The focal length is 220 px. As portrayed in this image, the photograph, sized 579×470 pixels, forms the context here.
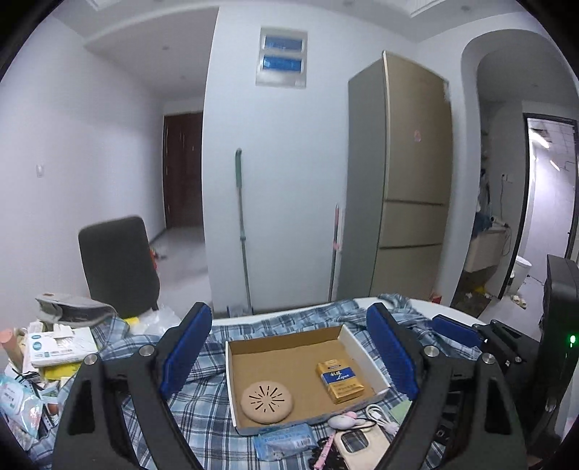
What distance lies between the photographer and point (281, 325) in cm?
49.4

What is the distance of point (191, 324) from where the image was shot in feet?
0.300

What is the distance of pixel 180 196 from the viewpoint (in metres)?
3.630

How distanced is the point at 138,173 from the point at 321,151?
2.629 metres

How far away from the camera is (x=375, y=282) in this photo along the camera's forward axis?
3.803 feet

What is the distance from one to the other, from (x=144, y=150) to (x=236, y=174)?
2.464 metres

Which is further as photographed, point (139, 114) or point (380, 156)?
point (139, 114)

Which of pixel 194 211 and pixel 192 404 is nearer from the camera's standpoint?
pixel 192 404

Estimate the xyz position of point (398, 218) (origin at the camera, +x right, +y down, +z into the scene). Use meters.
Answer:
(0.563, -0.132, 1.049)

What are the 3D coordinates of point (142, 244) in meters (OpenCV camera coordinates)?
(-0.683, 0.001, 0.873)

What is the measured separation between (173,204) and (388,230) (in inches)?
147.56

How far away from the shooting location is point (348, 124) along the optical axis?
1.314 metres

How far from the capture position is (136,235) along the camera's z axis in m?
0.833

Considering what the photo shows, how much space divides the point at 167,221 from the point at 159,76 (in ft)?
8.590

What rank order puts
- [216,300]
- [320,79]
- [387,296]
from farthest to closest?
[216,300] > [320,79] > [387,296]

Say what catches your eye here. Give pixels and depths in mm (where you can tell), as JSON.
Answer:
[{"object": "shallow cardboard box", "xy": [295, 364], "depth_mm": 373}, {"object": "gold-and-blue pack", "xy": [339, 380], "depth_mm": 316}, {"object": "blue plaid shirt", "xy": [203, 405], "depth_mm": 266}, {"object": "blue tissue pack", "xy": [282, 441]}]

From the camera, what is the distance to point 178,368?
0.235 feet

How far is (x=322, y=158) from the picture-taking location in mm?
1368
